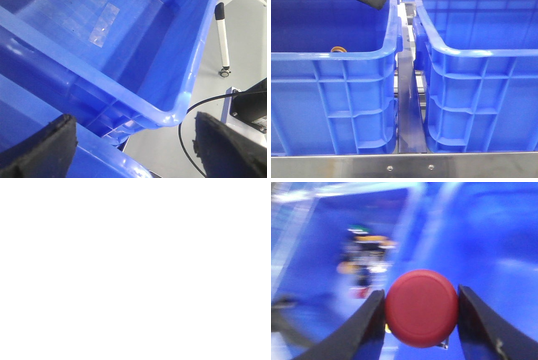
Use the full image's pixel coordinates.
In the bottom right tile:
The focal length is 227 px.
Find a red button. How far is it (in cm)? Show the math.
Position in the image: (422, 308)
Edge pixels: (420, 348), (423, 270)
Size in the image = sqrt((423 - 420)^2 + (348 - 270)^2) = 78 px
True size ≈ 4.0 cm
Distance from the camera = focal length * true size / size in the image = 227 * 4.0 / 78 = 11.6 cm
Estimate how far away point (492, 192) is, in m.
0.253
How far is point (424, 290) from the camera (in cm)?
12.3
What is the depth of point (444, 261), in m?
0.245
